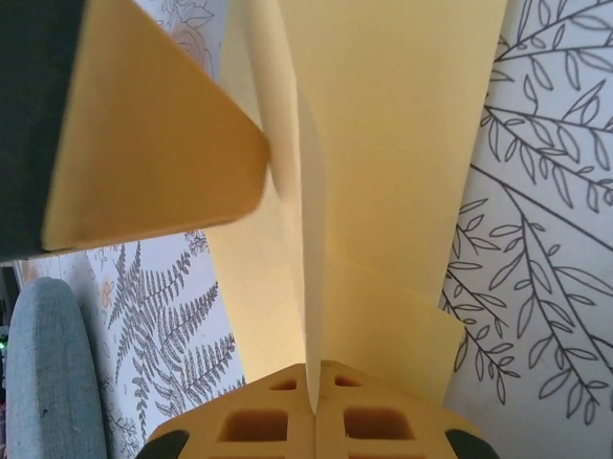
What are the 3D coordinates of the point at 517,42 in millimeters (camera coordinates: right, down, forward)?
(38, -34, 74)

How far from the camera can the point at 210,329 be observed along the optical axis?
0.147 metres

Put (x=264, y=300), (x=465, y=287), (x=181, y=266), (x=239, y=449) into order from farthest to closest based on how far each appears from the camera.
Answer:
1. (x=181, y=266)
2. (x=264, y=300)
3. (x=465, y=287)
4. (x=239, y=449)

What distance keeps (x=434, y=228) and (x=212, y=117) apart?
48 millimetres

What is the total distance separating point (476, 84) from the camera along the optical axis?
78 mm

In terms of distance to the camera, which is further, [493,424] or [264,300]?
[264,300]

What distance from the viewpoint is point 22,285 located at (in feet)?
1.254

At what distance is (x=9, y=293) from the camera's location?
15.43 inches

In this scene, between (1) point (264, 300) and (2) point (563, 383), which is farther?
(1) point (264, 300)

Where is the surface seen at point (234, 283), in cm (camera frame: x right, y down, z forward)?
(-2.4, 1.8, 13.5)

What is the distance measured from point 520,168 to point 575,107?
0.013m

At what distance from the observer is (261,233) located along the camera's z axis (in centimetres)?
12.5

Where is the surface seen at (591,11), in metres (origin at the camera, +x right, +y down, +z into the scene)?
(0.046, -0.035, 0.066)

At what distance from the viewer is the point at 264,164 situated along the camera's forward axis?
82 mm

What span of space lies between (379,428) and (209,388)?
3.58 inches

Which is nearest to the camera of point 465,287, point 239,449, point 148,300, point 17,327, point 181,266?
point 239,449

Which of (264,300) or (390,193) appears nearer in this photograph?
(390,193)

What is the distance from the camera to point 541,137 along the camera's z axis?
7.1cm

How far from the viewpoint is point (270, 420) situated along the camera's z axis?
2.84 inches

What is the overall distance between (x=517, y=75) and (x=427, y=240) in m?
0.035

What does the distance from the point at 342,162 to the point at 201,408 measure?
6.0cm

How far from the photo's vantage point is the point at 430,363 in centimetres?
8.4

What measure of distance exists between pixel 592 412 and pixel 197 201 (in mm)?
72
